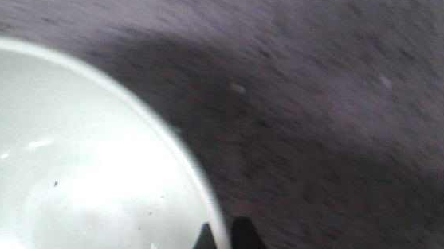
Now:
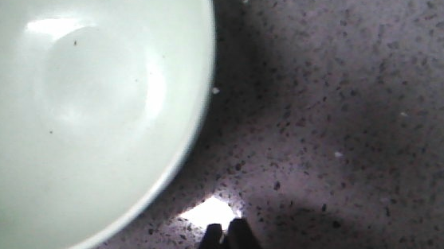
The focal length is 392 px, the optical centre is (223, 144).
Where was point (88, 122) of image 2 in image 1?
out of view
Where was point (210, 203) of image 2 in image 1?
out of view
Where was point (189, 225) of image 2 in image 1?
out of view
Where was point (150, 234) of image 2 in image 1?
out of view
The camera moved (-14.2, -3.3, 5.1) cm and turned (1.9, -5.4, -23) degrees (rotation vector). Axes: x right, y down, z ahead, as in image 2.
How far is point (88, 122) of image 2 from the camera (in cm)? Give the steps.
In image 1: out of view, so can't triangulate
Depth by eye ~ 16.9 cm
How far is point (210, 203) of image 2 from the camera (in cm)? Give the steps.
In image 1: out of view, so can't triangulate
Depth by eye ~ 16.3 cm
